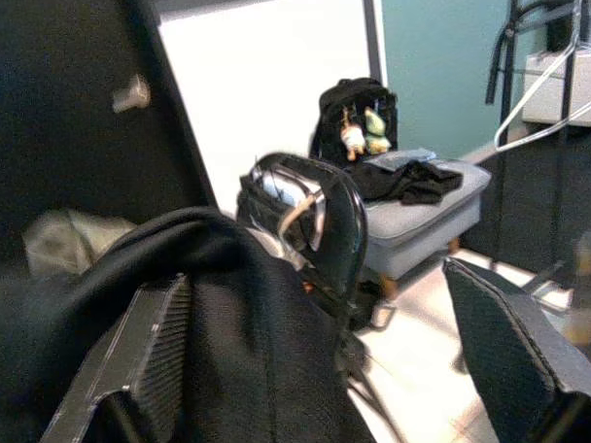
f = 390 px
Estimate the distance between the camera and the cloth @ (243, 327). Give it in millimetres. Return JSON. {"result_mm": 99}
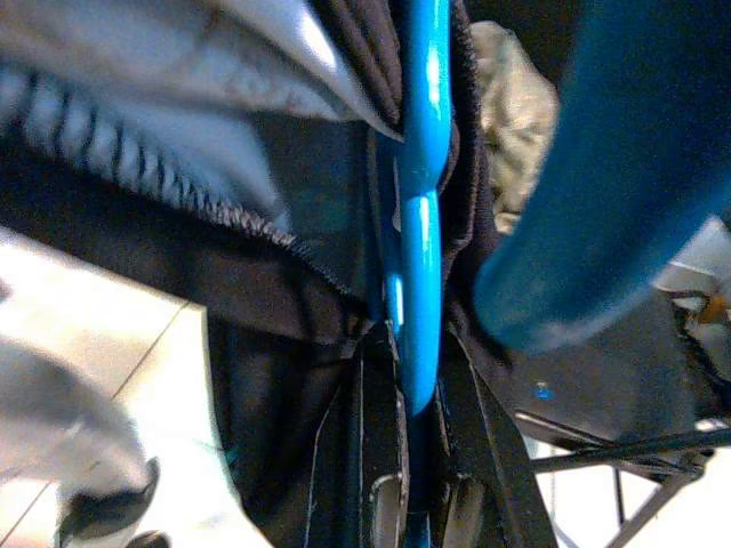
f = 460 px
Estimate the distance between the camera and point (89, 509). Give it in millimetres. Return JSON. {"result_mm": 503}
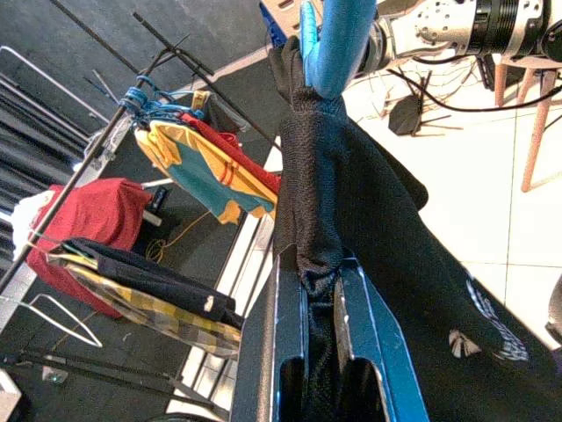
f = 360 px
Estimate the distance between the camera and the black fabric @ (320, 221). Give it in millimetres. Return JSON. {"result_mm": 83}
